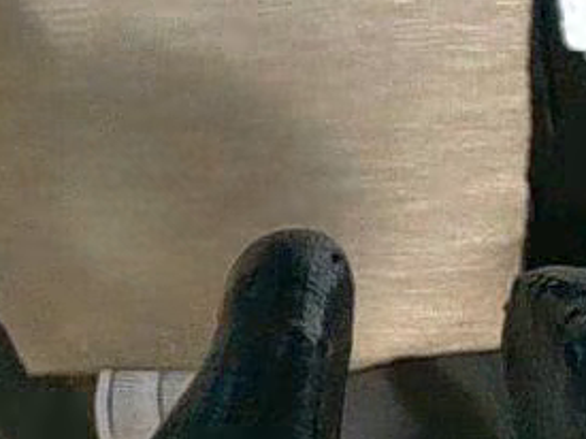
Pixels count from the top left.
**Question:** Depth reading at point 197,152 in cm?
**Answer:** 41.2

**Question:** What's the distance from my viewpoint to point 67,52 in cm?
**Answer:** 39.5

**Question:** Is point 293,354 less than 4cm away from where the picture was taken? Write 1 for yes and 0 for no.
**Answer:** 0

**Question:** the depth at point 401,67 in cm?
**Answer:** 37.2

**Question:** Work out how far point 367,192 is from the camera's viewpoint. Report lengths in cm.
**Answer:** 41.3

